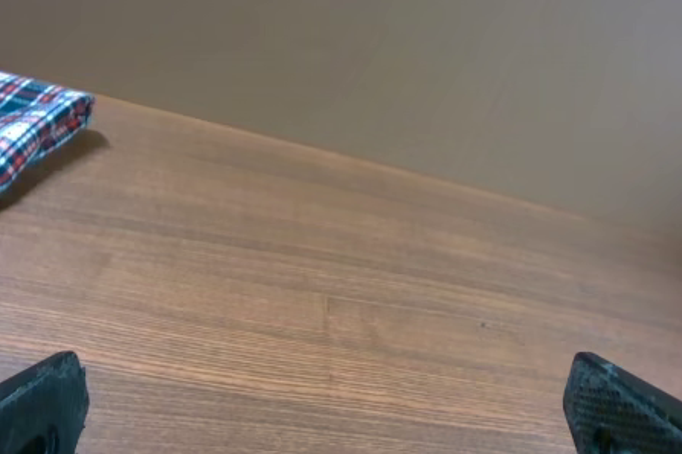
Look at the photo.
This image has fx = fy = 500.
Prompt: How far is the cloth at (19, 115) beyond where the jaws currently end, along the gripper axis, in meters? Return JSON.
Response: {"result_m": 0.329}

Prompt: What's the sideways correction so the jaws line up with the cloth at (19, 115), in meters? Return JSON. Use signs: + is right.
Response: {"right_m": -0.260}

